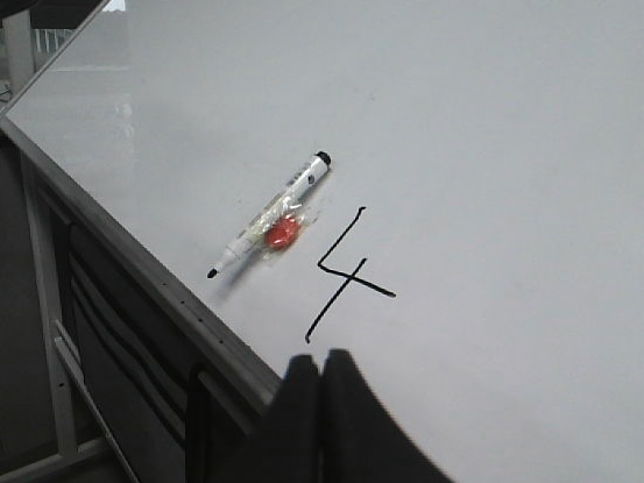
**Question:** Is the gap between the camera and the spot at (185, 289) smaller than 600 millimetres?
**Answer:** Yes

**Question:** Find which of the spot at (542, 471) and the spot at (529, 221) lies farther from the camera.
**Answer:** The spot at (529, 221)

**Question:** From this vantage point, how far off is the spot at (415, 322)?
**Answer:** Approximately 344 millimetres

